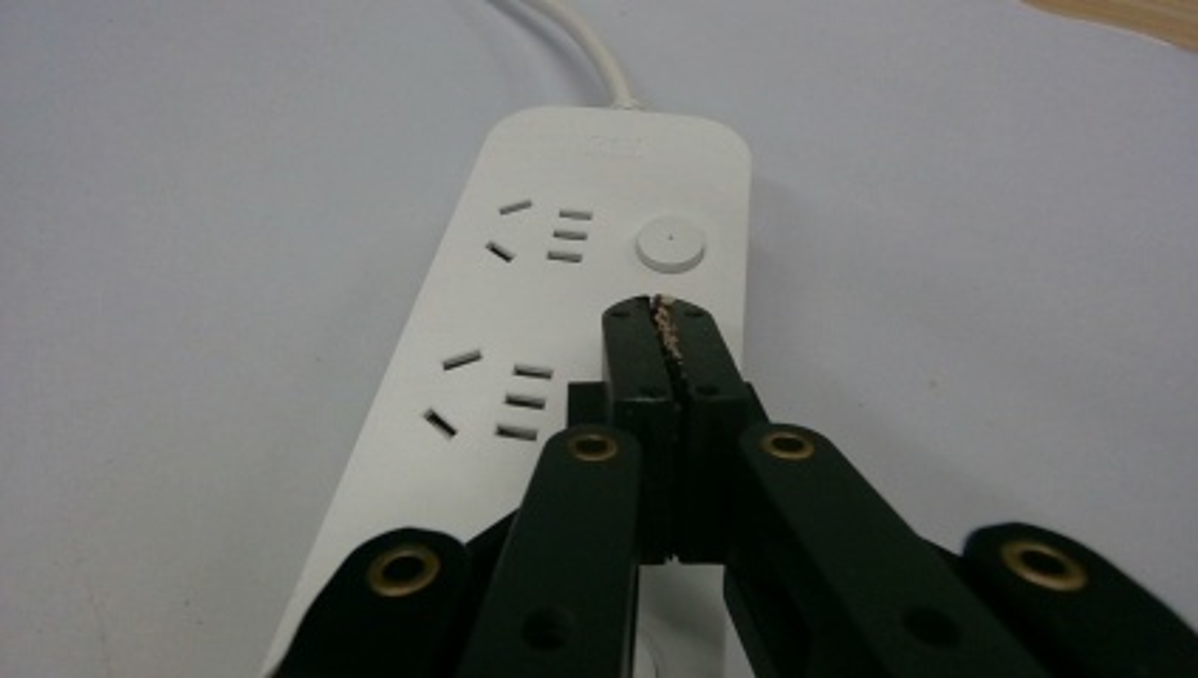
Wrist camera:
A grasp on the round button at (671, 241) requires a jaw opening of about 1.5 centimetres.
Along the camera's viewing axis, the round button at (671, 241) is 13.3 centimetres out.
